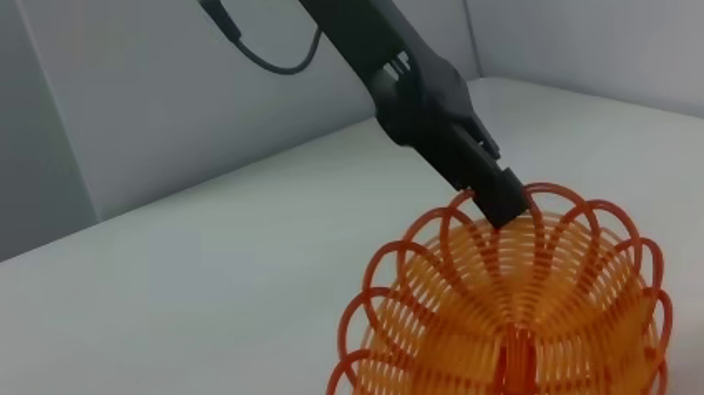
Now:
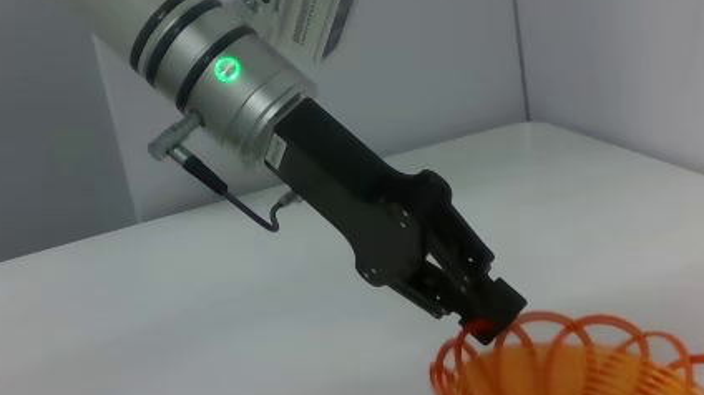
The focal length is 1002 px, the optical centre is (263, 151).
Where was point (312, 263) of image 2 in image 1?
[279, 241]
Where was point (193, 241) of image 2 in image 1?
[156, 234]
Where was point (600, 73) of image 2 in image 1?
[546, 21]
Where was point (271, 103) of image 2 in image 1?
moved
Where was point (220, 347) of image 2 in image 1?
[193, 337]
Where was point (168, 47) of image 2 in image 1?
moved
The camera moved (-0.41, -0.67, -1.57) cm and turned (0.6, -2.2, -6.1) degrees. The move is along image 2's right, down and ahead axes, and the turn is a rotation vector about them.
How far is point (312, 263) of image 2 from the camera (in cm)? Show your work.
Match in image 1: (279, 241)
Lens distortion: small
Corrected for the turn = (279, 241) rotated by (-0.6, 2.2, 6.1) degrees = (307, 255)
Disparity in y = 255 - 263 = -8 px, too small to triangulate
Depth ≈ 73.5 cm
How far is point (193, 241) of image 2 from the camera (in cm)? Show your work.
Match in image 1: (156, 234)
Lens distortion: small
Corrected for the turn = (156, 234) rotated by (-0.6, 2.2, 6.1) degrees = (186, 234)
Disparity in x = 186 - 193 = -7 px, too small to triangulate
Depth ≈ 82.7 cm
